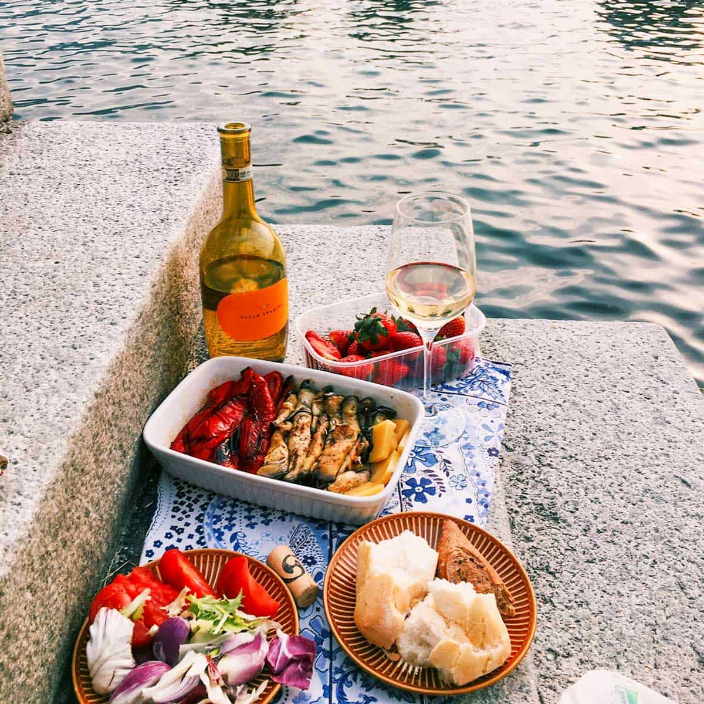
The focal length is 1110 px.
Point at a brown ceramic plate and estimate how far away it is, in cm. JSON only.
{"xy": [430, 532], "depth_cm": 100.4}
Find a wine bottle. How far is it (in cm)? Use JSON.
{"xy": [242, 264], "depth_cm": 115.7}
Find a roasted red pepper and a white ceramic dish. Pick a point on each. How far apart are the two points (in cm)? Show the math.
Roasted red pepper: pixel (256, 426), depth ≈ 107.3 cm
White ceramic dish: pixel (267, 486), depth ≈ 100.7 cm
Difference across the image ≈ 5.2 cm
Depth difference = 107.3 - 100.7 = 6.6 cm
Distance = √(difference across the image² + depth difference²) = √(5.2² + 6.6²) = 8.4 cm
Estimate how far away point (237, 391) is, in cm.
112.5
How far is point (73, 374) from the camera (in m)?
1.000
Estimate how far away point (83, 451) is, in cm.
95.2
